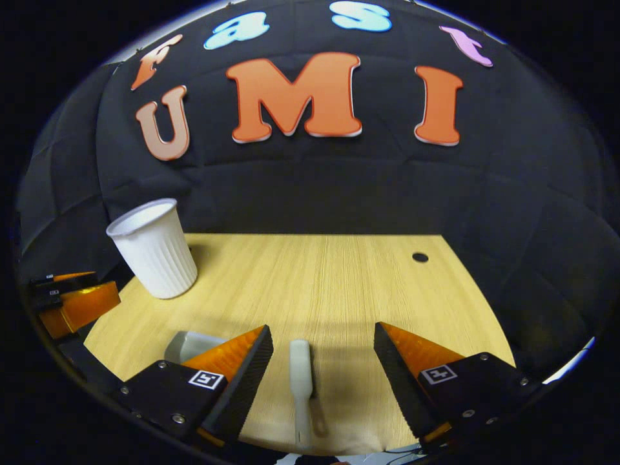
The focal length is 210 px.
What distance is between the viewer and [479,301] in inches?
12.63

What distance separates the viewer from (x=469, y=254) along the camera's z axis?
1.856 ft

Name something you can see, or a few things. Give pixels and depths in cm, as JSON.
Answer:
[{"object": "small broom", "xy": [301, 381], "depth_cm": 22.0}, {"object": "table", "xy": [321, 283], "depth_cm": 44.2}, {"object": "dustpan", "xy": [188, 343], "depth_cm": 28.5}, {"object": "white ribbed garbage bin", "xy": [153, 258], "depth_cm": 33.6}]

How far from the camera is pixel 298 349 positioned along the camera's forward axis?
0.274 m

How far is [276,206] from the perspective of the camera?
637mm

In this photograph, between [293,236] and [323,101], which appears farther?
[293,236]

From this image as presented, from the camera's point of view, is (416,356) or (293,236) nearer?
(416,356)

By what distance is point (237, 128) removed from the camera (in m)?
0.514

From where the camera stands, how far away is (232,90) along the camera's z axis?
1.441ft

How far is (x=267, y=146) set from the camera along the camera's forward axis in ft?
1.765

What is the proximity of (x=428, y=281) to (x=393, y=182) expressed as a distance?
0.323 m

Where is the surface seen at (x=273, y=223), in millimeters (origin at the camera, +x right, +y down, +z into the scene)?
(-120, -35, 669)

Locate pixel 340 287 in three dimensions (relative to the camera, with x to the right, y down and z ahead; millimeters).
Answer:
(66, 134, 430)

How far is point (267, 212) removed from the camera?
653 millimetres

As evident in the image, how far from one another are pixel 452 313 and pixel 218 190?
75.7 cm

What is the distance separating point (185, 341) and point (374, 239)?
1.852 ft

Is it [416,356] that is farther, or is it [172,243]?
[172,243]

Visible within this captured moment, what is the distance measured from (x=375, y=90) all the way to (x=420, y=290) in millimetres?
579
